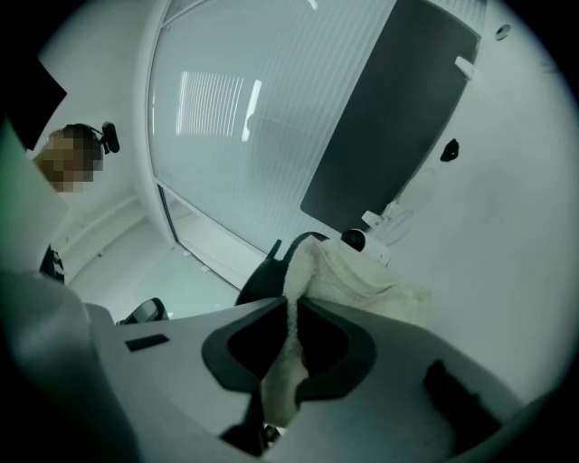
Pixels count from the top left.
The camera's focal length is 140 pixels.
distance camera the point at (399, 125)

22.4 cm.

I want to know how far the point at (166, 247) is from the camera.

146.1 cm.

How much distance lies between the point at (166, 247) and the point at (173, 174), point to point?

128.2 cm.

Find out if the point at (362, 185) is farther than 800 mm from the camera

Nope.

